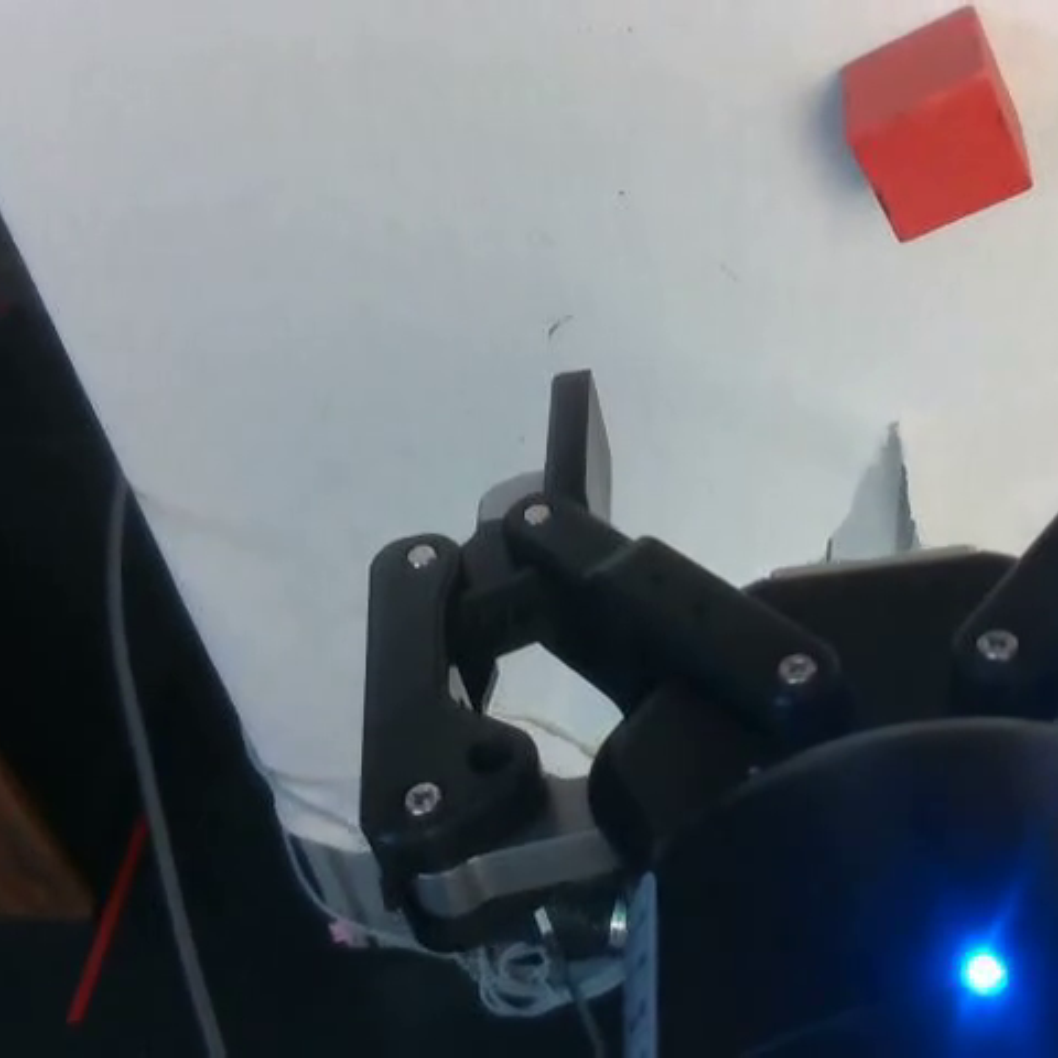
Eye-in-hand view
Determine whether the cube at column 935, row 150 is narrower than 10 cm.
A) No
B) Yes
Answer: B) Yes
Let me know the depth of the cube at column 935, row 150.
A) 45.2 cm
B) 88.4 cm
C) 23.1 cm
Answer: A) 45.2 cm
